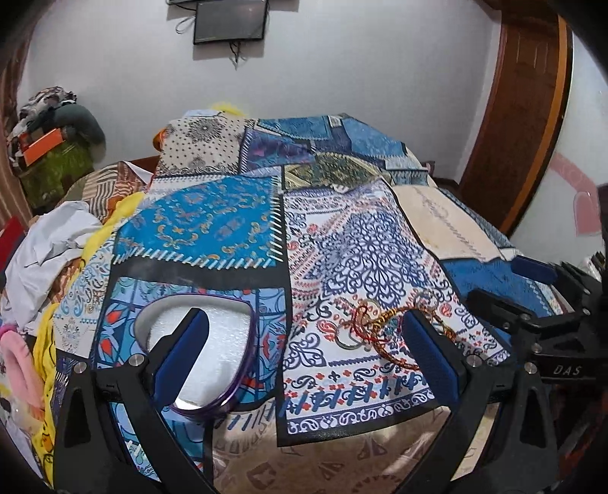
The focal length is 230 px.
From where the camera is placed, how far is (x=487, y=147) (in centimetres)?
141.6

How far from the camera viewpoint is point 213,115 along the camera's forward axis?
0.568 m

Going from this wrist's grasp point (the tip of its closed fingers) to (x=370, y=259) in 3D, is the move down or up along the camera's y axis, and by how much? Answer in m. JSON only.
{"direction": "up", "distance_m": 0.022}

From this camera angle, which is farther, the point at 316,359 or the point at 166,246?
the point at 166,246

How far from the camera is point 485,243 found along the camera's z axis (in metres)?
0.280

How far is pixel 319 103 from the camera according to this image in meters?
1.296

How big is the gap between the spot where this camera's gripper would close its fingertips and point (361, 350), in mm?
57

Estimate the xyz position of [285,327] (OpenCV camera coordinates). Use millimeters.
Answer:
(-16, 70, 191)

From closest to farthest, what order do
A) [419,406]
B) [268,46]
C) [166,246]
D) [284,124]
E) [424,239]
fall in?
1. [419,406]
2. [166,246]
3. [424,239]
4. [284,124]
5. [268,46]

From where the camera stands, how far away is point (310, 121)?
77.3 cm

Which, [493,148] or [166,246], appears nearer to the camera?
[166,246]

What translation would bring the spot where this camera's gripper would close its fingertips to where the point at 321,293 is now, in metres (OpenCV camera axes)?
(0.014, 0.004, 0.056)

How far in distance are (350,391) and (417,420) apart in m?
0.046

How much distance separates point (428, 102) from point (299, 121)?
4.309 feet

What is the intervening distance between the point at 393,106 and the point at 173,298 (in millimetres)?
1753

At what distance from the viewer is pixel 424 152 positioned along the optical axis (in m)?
1.703

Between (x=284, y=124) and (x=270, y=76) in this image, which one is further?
(x=270, y=76)

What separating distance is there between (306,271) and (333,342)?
3.94 inches

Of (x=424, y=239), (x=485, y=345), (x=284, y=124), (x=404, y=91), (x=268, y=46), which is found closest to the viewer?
(x=485, y=345)

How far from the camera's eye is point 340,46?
1.030 meters

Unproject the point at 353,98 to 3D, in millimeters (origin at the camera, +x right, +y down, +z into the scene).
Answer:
(325, -968, 1302)

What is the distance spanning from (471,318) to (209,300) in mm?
225

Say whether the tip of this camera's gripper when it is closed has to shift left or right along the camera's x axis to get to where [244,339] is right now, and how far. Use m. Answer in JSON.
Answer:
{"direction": "left", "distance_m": 0.043}

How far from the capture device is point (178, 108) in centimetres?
109.0

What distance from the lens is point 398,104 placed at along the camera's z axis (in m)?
1.363

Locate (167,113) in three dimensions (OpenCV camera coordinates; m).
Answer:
(-0.847, -0.816, 1.089)

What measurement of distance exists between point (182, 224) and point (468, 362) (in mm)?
307
